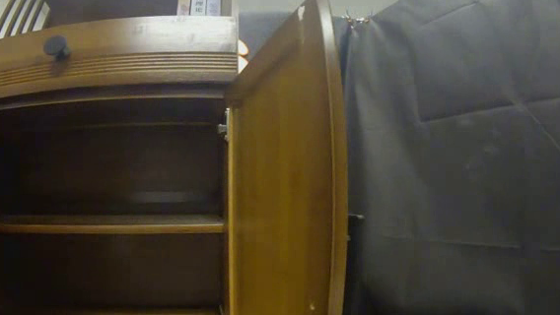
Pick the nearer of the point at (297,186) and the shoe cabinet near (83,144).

The point at (297,186) is closer.

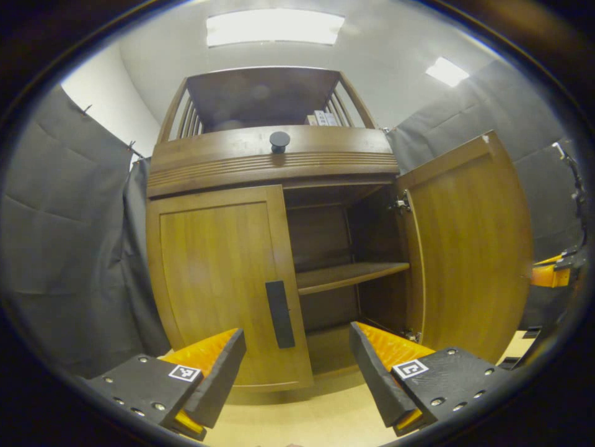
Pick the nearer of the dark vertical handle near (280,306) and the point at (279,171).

The dark vertical handle near (280,306) is closer.

